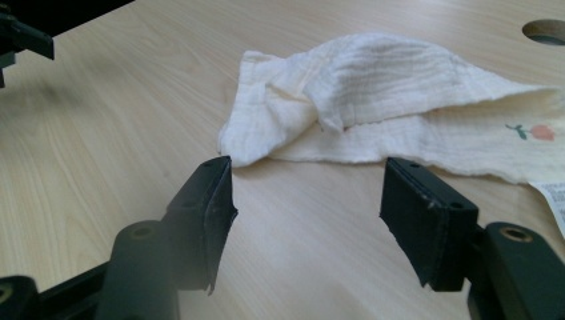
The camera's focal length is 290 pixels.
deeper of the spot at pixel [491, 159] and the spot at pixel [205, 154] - The spot at pixel [205, 154]
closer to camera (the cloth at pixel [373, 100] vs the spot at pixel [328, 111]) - The spot at pixel [328, 111]
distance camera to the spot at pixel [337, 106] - 21.9 centimetres
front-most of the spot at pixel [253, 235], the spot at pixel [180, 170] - The spot at pixel [253, 235]
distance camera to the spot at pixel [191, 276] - 7.2 centimetres
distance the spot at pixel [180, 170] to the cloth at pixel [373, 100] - 17.2 centimetres
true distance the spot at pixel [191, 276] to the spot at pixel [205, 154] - 18.5 centimetres
